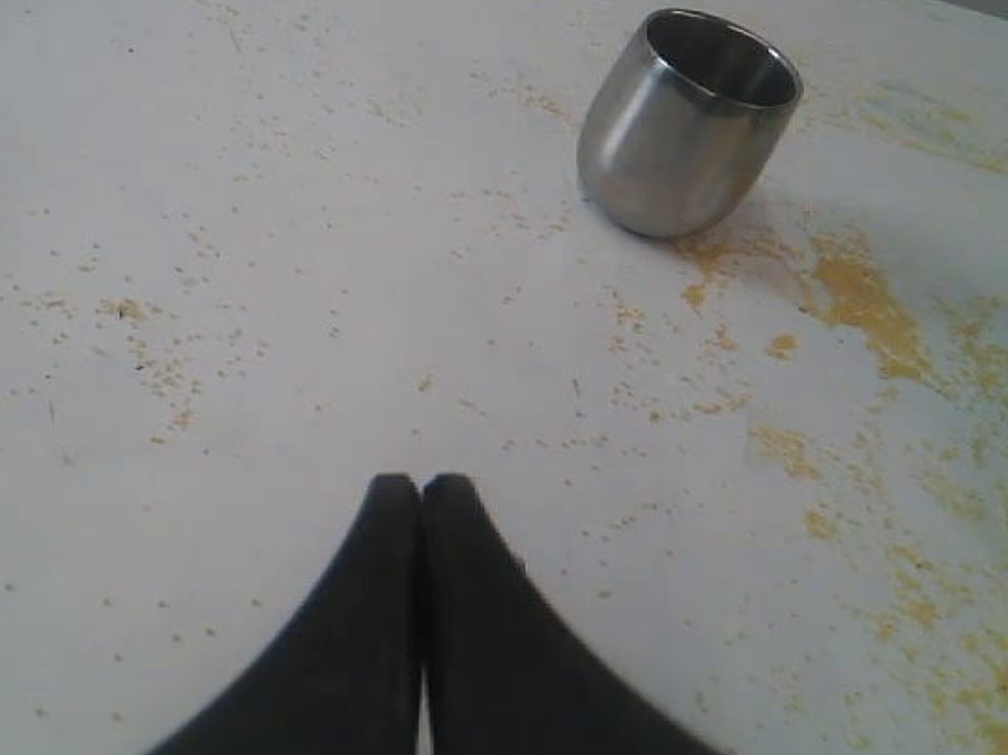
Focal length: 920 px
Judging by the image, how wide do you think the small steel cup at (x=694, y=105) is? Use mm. Around 69 millimetres.
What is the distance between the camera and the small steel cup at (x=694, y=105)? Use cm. Around 33.3 centimetres.
